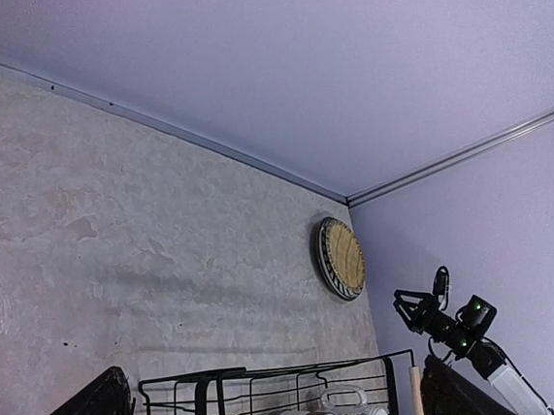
point [490, 151] z distance from camera ... 33.4 inches
camera-to-point [60, 272] distance ... 13.1 inches
farther of point [204, 92] and point [477, 245] ... Point [477, 245]
point [223, 285] z distance from camera ... 20.8 inches
